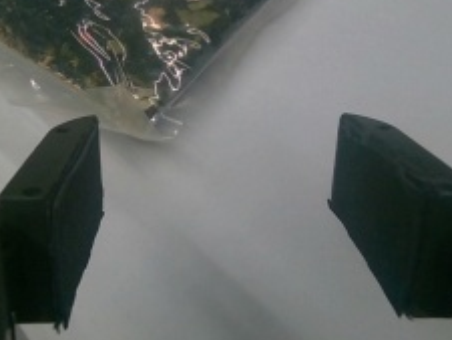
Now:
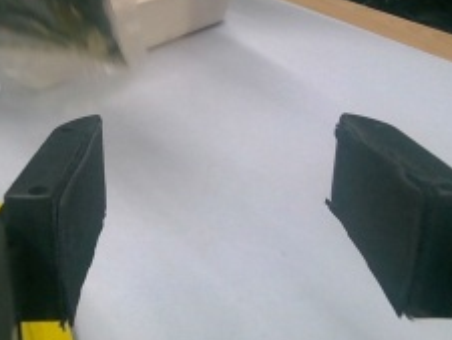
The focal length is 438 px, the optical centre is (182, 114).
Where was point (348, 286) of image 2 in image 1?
[270, 104]
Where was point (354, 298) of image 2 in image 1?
[275, 115]
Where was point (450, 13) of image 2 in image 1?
out of view
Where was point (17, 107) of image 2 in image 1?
out of view
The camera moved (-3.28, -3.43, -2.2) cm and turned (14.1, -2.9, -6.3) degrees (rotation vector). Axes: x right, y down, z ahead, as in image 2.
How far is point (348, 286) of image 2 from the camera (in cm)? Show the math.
Match in image 1: (270, 104)
Lens distortion: small
With the camera's turn undone = (270, 104) rotated by (-14.1, 2.9, 6.3) degrees = (291, 225)
Disparity in y = 225 - 286 = -61 px
Pixels from centre = 225 - 114 = 111 px
Depth = (focal length * move down - pixels from centre * move ahead) / disparity = (438 * (-3.43) - 111 * (-2.2)) / (-61) = (-1502.34 - (-244.2)) / (-61) = -1258.14 / (-61) = 20.6 cm
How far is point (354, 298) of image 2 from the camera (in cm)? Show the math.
Match in image 1: (275, 115)
Lens distortion: small
With the camera's turn undone = (275, 115) rotated by (-14.1, 2.9, 6.3) degrees = (295, 238)
Disparity in y = 238 - 298 = -60 px
Pixels from centre = 238 - 114 = 124 px
Depth = (focal length * move down - pixels from centre * move ahead) / disparity = (438 * (-3.43) - 124 * (-2.2)) / (-60) = (-1502.34 - (-272.8)) / (-60) = -1229.54 / (-60) = 20.5 cm
